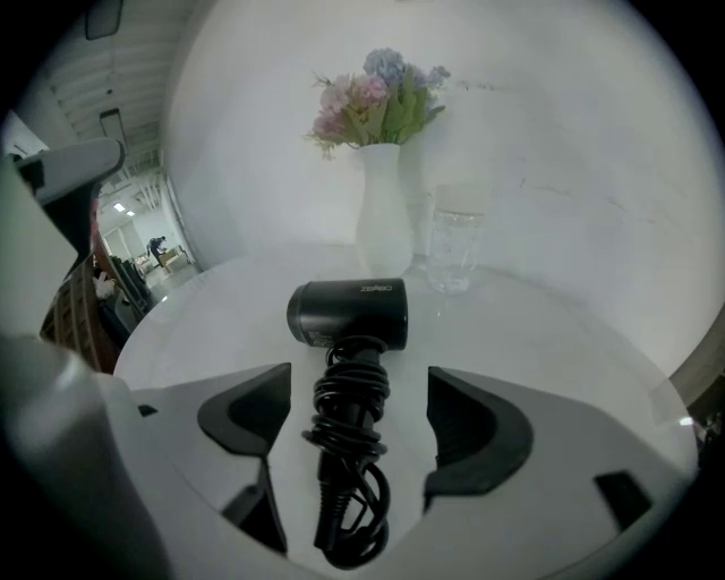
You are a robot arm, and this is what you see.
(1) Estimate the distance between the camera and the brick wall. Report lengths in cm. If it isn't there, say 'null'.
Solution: null
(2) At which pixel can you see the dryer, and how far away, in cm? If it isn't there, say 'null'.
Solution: (349, 316), 14.4cm
